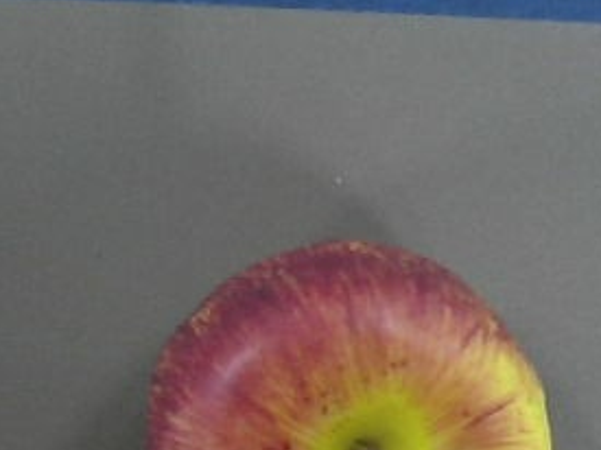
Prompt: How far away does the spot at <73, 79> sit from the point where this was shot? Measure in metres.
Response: It's about 0.205 m away.

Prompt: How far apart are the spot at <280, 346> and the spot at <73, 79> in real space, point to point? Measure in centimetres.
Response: Roughly 8.0 cm.

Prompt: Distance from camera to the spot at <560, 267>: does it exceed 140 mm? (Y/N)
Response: Y

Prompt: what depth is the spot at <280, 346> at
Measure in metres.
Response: It's about 0.154 m away.

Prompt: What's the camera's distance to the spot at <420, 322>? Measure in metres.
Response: It's 0.155 m away.

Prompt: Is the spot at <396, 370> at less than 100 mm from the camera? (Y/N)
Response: N

